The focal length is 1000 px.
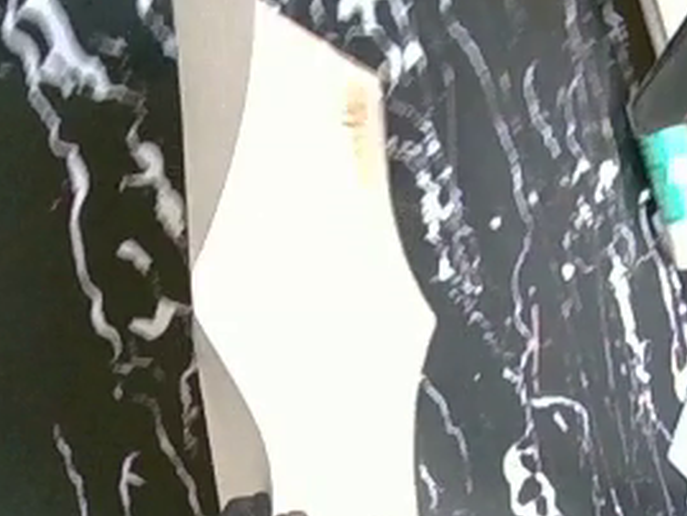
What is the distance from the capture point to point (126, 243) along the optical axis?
0.981 feet

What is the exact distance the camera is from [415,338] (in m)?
0.366

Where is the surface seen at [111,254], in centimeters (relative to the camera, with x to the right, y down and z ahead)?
(-6.9, -0.1, 29.5)

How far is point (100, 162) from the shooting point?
0.978 ft

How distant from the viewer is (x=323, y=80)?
0.351 m

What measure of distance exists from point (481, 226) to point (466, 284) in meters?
0.026

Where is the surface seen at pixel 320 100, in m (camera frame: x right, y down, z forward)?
(-0.008, -0.052, 0.345)

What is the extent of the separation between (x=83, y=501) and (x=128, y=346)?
0.048m

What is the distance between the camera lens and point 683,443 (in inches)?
18.94

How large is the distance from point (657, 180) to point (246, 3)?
34.9cm

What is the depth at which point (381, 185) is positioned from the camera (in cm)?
36.8

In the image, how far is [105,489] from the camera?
282 mm

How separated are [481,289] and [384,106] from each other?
0.082 metres

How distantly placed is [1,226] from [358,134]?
13.5cm

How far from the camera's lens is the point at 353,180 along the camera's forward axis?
1.144ft

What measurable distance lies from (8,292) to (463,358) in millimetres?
183

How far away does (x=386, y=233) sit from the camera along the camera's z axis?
0.362m

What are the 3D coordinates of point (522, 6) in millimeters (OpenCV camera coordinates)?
(74, -103, 439)
